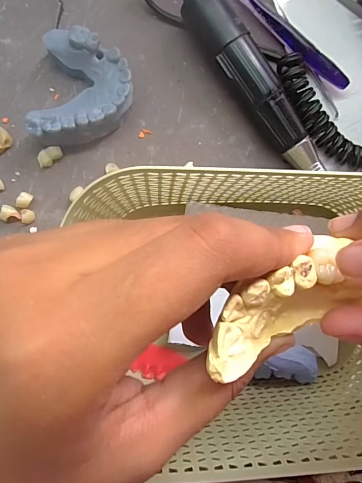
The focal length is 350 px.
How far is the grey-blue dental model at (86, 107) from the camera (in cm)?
20.7
